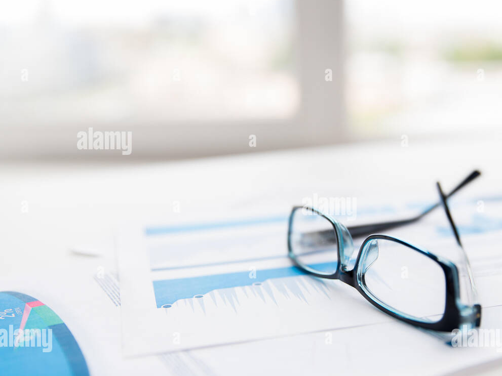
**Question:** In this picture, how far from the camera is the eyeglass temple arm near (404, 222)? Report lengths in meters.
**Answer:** ~0.552 m.

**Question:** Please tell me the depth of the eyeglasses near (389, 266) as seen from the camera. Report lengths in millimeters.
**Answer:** ~442 mm.

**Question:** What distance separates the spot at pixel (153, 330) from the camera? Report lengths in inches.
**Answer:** ~15.0 in.

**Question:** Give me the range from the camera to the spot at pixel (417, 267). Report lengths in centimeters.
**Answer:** ~43.9 cm.

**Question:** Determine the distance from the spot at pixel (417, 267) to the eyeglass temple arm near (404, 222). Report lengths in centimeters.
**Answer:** ~11.6 cm.

